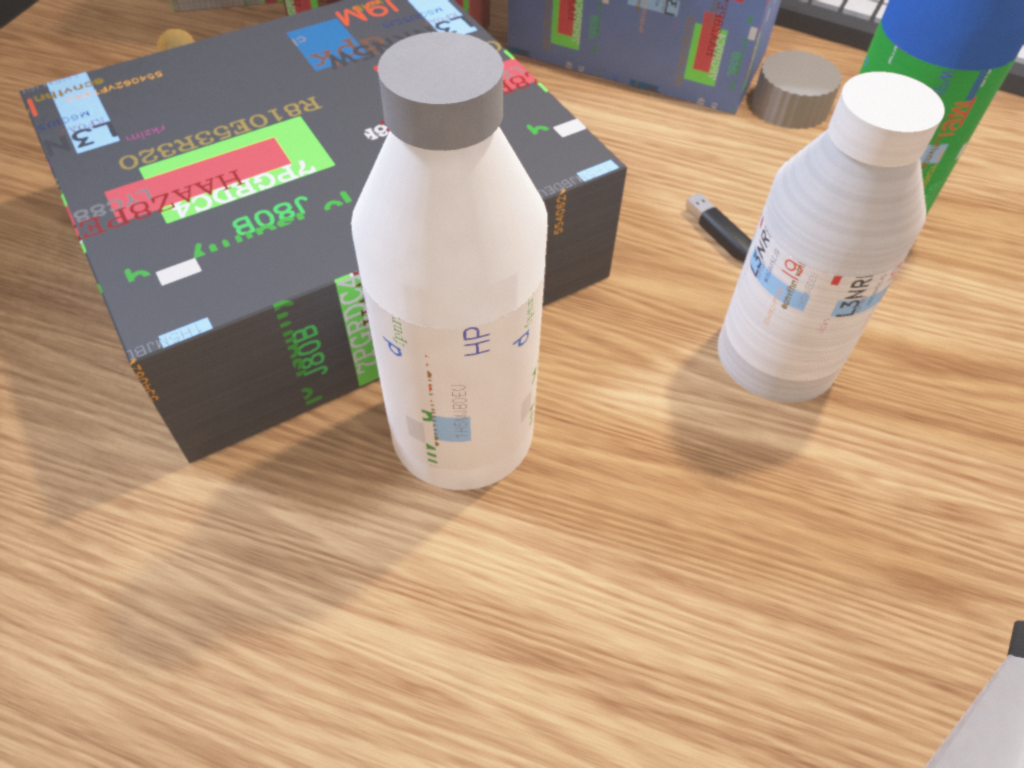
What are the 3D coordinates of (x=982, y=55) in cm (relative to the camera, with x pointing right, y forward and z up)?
(17.5, 30.0, 12.2)

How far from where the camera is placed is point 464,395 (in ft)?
0.84

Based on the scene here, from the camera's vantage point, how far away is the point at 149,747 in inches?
9.85

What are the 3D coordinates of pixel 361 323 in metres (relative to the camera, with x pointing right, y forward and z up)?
(-0.057, 0.303, 0.023)

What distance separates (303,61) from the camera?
1.174 ft

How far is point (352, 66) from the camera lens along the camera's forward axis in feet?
1.17

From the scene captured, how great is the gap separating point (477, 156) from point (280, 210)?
12.6 cm

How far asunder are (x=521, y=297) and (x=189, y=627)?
0.16 m

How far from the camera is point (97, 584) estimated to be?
28.1cm

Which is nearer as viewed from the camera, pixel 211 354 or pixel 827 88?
pixel 211 354

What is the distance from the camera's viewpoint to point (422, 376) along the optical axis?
249mm

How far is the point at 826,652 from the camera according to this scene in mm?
271

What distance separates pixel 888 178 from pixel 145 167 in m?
0.27

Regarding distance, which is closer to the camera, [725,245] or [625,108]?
[725,245]

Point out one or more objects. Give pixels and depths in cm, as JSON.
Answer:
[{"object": "bottle", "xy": [452, 265], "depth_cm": 21.3}, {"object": "box", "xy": [266, 200], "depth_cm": 30.4}]

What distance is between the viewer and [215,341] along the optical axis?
271 millimetres

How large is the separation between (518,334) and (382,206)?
2.26 inches

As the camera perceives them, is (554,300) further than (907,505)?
Yes
